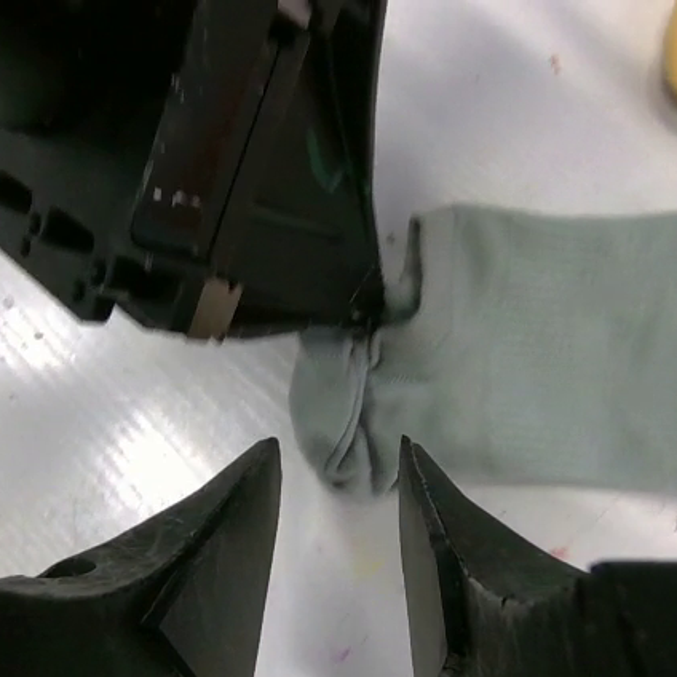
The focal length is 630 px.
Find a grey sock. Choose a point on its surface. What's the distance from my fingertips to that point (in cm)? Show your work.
Where the fingertips would meet: pixel (337, 458), depth ≈ 14.9 cm
Grey sock: pixel (671, 352), depth ≈ 17.8 cm
Forward = object depth - fingertip depth = 17.8 - 14.9 = 2.9 cm
Right of the fingertips ≈ 9.4 cm
Down from the fingertips ≈ -2.6 cm
Total distance = √(forward² + right² + down²) = √(2.9² + 9.4² + (-2.6)²) = 10.2 cm
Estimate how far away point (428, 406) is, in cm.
17.9
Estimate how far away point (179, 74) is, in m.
0.073
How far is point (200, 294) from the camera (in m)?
0.084
